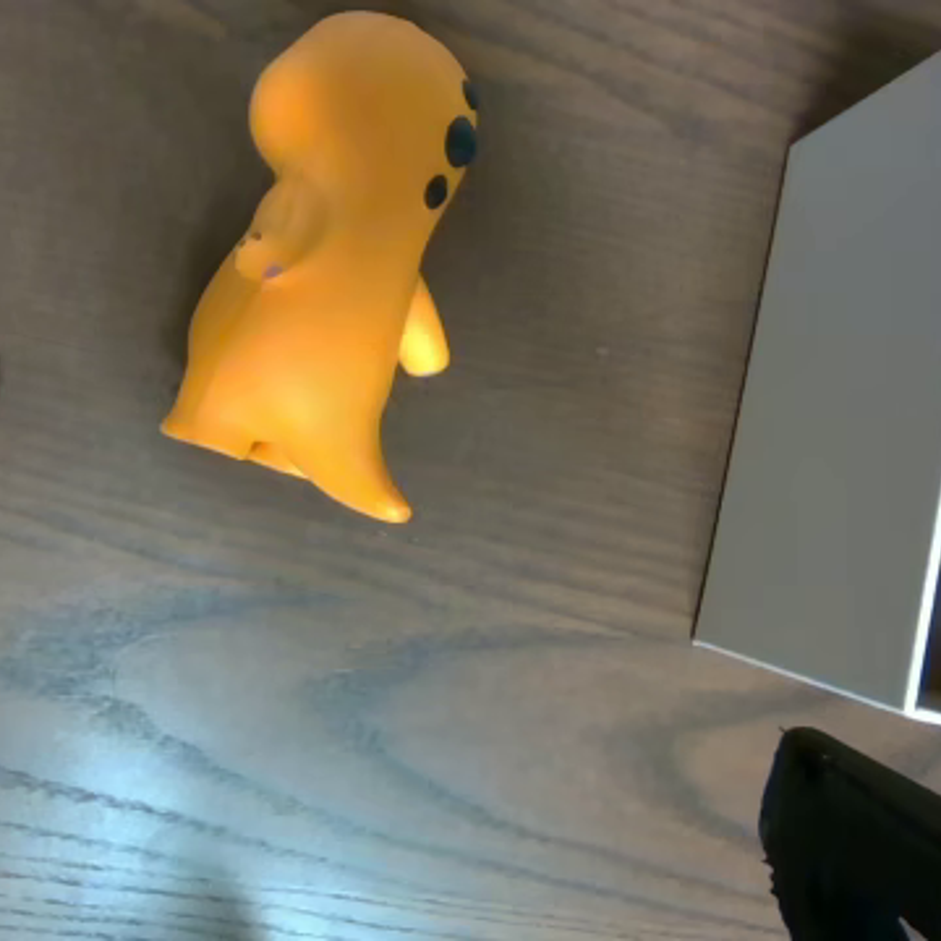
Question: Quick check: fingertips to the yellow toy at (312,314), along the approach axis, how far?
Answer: 146 mm

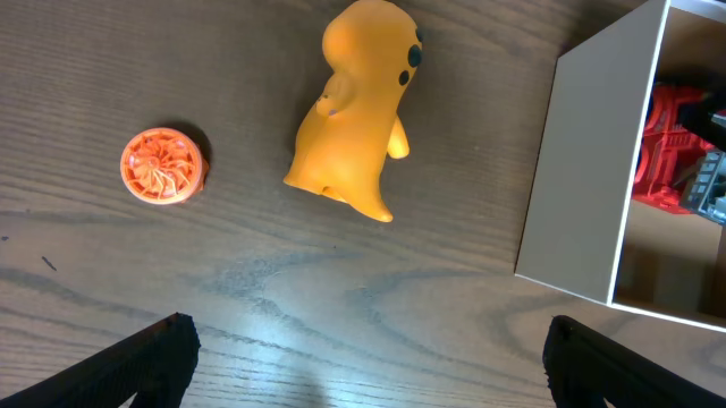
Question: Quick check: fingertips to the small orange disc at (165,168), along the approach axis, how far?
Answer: 159 mm

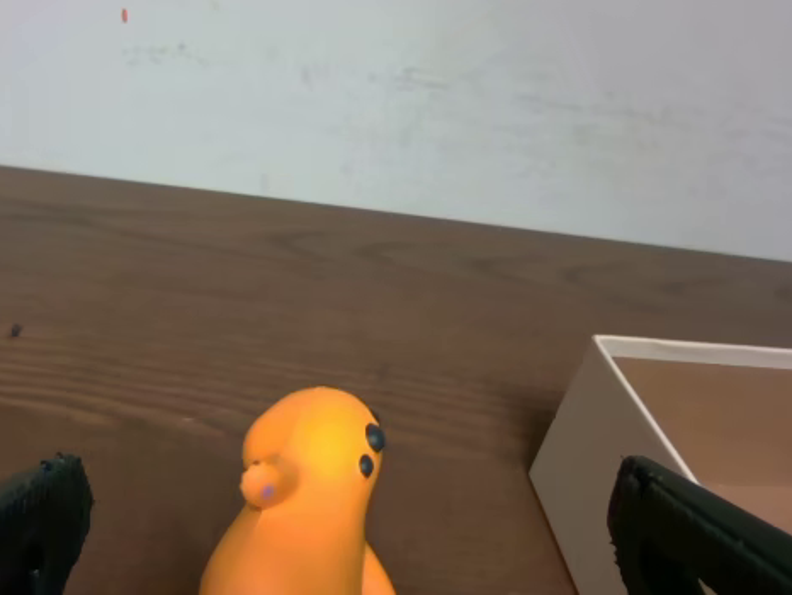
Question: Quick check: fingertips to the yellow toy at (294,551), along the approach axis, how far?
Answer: 61 mm

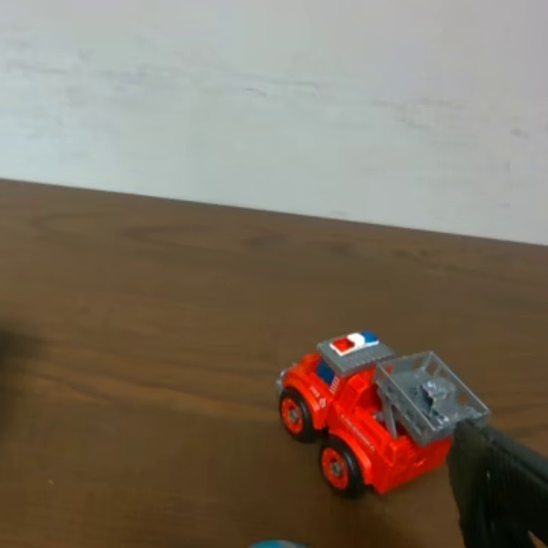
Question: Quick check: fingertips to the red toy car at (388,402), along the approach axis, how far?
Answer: 129 mm

